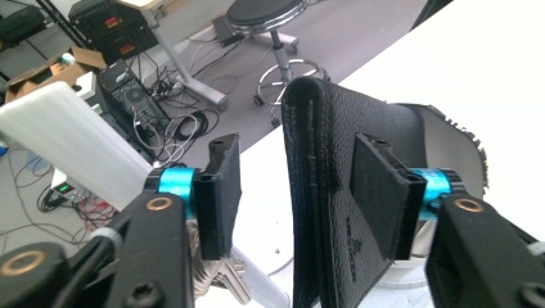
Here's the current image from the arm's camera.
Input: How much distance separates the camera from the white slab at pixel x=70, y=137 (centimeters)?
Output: Roughly 8.0 cm
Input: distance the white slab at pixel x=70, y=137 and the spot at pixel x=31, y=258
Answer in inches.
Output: Roughly 1.6 in
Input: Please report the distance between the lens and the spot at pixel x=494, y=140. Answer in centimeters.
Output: Roughly 29.8 cm
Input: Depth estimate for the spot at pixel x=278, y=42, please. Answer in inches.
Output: Roughly 45.3 in
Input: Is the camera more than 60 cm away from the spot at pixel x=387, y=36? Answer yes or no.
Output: Yes
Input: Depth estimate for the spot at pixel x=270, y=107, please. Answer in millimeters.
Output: Roughly 1408 mm
